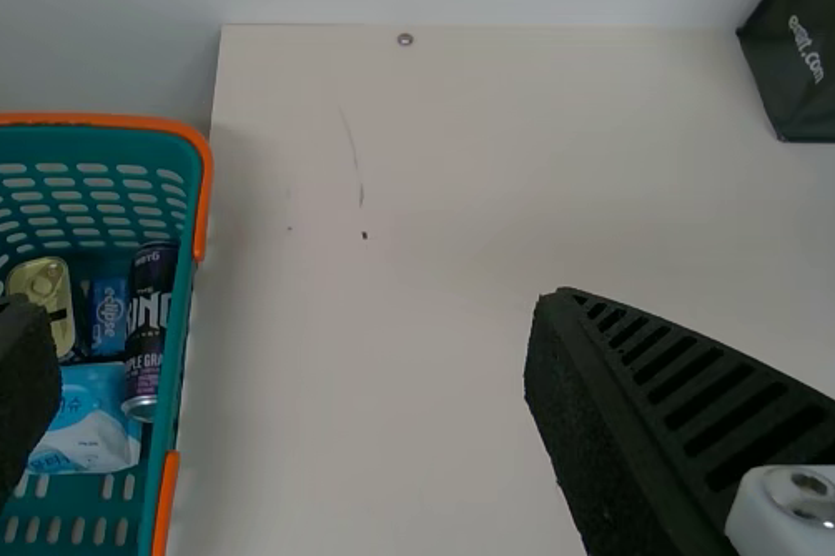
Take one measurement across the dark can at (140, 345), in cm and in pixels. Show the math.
Physical size ≈ 15.8 cm
Opposite edges: (130, 417), (157, 241)
Apparent size = √((157 − 130)² + (417 − 241)²) = 178 px
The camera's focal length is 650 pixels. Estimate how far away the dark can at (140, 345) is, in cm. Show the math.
Depth = focal length × physical size ÷ apparent size = 650 × 15.8 ÷ 178 = 57.7 cm
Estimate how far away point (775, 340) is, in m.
0.466
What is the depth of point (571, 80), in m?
0.576
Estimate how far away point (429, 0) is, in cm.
58.0
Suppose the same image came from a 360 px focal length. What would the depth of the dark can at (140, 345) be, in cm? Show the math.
Depth = focal length × physical size ÷ apparent size = 360 × 15.8 ÷ 178 = 32.0 cm
